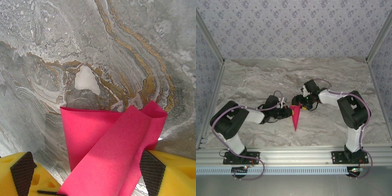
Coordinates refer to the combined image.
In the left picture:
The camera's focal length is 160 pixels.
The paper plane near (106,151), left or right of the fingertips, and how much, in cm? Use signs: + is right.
+1
